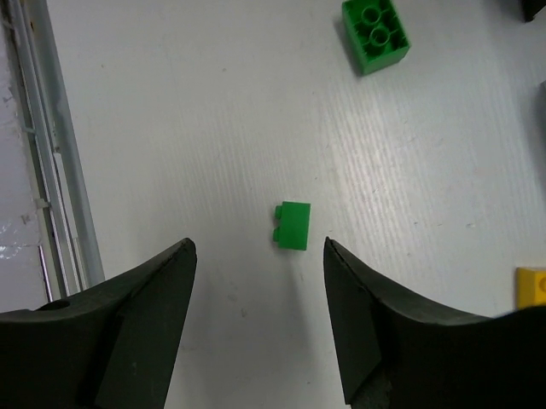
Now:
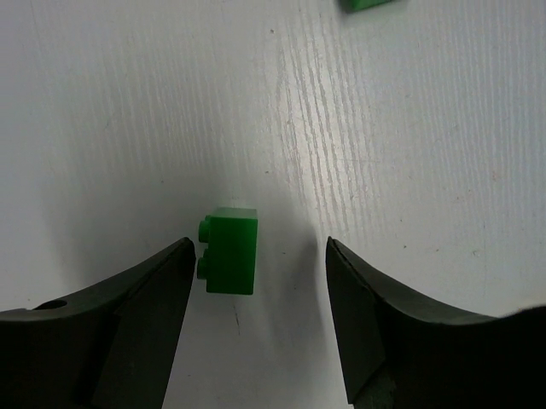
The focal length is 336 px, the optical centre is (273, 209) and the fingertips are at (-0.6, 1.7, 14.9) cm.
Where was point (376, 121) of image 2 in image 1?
[386, 139]
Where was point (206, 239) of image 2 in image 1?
[279, 217]
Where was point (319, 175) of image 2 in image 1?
[350, 177]
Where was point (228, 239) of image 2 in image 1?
[290, 218]
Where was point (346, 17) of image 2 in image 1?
[359, 79]
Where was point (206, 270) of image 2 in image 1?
[277, 236]
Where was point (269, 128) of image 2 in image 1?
[315, 150]
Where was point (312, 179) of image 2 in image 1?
[346, 180]
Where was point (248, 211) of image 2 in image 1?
[304, 203]
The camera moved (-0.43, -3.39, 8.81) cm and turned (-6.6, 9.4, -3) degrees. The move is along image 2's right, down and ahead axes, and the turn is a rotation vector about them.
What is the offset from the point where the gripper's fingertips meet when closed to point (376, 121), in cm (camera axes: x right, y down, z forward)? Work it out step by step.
In image 1: (386, 139)
Lens distortion: small
With the camera's turn undone = (386, 139) rotated by (6.6, -9.4, 3) degrees = (334, 106)
Parallax in x = 334 − 376 = -42 px
Pixels from centre = 334 − 273 = 61 px
Depth = (focal length × move right − pixels from centre × move ahead) / parallax = (336 × (-0.43) − 61 × 8.81) / (-42) = (-144.48 − 537.41) / (-42) = -681.89 / (-42) = 16.2 cm
Right of the camera = (x − centre x) × depth / focal length = (376 − 273) × 16.2 / 336 = 5.0 cm
Down from the camera = (y − centre y) × depth / focal length = (121 − 209) × 16.2 / 336 = -4.2 cm
From the fingertips = (right, down, depth) − fingertips = (5.0, -4.2, 16.2) − (-0.6, 1.7, 14.9) = (5.6, -5.9, 1.3) cm
Would the fingertips close on that exact spot? no
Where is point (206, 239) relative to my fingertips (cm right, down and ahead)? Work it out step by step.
In image 1: (279, 217)
Lens distortion: small
With the camera's turn undone = (279, 217) rotated by (6.6, -9.4, 3) degrees = (224, 177)
Parallax in y = 177 − 239 = -62 px
Pixels from centre = 177 − 209 = -32 px
Depth = (focal length × move down − pixels from centre × move ahead) / parallax = (336 × (-3.39) − (-32) × 8.81) / (-62) = (-1139.04 − (-281.92)) / (-62) = -857.12 / (-62) = 13.8 cm
Right of the camera = (x − centre x) × depth / focal length = (206 − 273) × 13.8 / 336 = -2.8 cm
Down from the camera = (y − centre y) × depth / focal length = (239 − 209) × 13.8 / 336 = 1.2 cm
From the fingertips = (right, down, depth) − fingertips = (-2.8, 1.2, 13.8) − (-0.6, 1.7, 14.9) = (-2.2, -0.5, -1.1) cm
Would the fingertips close on that exact spot? maybe
